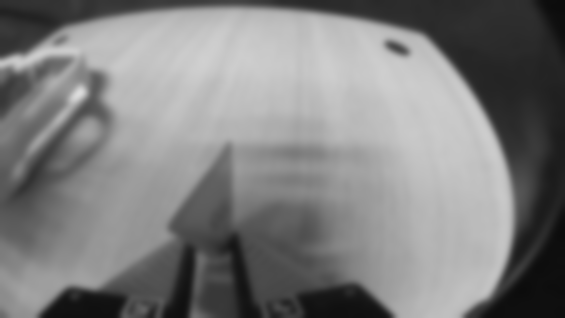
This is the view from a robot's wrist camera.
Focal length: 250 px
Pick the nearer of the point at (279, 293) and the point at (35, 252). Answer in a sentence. Comparing the point at (279, 293) with the point at (35, 252), the nearer to the camera is the point at (279, 293).
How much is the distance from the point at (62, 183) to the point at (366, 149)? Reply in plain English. Straight-line distance, the point at (62, 183) to the point at (366, 149): 338 mm.
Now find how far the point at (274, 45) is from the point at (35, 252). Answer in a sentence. The 3D distance between the point at (35, 252) and the point at (274, 45) comes to 471 mm.
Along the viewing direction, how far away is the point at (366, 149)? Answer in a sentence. The point at (366, 149) has a depth from the camera of 257 mm.
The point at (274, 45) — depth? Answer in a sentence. The distance between the camera and the point at (274, 45) comes out to 369 mm.
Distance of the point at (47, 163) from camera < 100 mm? no
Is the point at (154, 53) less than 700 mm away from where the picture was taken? yes
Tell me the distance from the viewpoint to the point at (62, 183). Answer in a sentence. From the viewpoint of this photo, the point at (62, 183) is 183 mm away.
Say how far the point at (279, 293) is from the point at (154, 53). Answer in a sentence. In the real scene, the point at (279, 293) and the point at (154, 53) are separated by 425 mm, point to point.
